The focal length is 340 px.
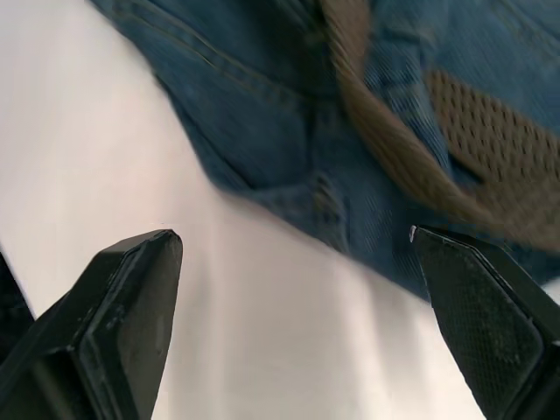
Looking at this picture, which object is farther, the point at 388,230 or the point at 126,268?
the point at 388,230

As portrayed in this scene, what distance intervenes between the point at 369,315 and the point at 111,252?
0.325 ft

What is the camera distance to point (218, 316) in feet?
0.502

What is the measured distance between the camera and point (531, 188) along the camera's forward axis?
0.113 meters

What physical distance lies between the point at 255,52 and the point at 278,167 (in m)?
0.055

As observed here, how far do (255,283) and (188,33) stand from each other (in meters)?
0.125

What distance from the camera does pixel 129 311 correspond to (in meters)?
0.063

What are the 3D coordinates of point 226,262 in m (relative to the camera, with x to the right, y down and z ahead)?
(-0.024, 0.026, 0.159)

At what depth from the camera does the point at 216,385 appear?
0.475ft

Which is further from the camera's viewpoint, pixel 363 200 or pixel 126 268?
pixel 363 200

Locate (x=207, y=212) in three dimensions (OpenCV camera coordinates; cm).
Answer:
(-3.4, 0.3, 16.8)

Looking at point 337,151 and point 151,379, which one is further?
point 337,151

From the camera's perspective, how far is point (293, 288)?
5.74 inches

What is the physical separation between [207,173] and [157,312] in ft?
0.302

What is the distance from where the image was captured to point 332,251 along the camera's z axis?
13.7 cm

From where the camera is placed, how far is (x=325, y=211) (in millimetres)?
131

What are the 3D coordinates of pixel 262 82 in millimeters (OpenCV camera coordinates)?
(-7, -55, 154)

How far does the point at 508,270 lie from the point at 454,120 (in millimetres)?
73

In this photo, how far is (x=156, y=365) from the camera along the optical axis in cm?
7.4

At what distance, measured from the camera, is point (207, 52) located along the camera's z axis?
0.542 ft

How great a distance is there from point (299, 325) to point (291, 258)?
0.027 meters
